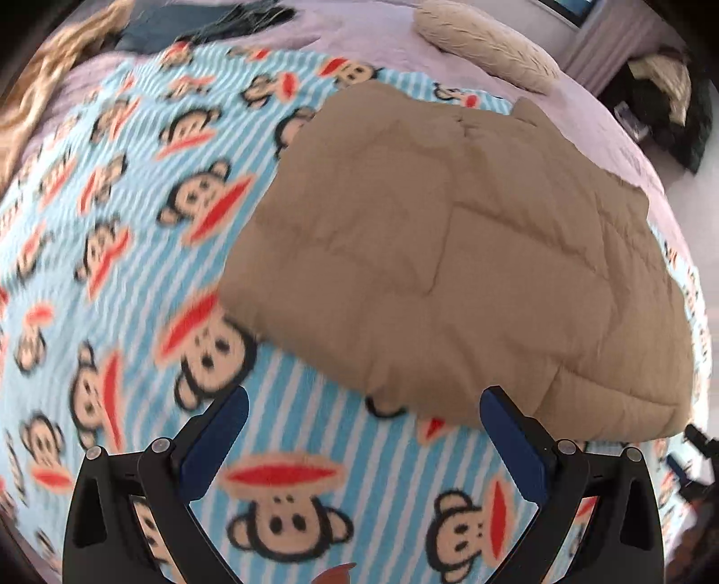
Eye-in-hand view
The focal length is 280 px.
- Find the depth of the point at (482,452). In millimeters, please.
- 155 millimeters
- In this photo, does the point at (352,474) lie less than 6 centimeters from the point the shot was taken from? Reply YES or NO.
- NO
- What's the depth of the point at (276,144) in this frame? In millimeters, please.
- 208 millimeters
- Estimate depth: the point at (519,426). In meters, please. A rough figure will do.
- 0.07 meters
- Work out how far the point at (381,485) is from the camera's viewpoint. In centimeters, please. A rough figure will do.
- 14 centimeters
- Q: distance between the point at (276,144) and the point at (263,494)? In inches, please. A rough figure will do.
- 11 inches
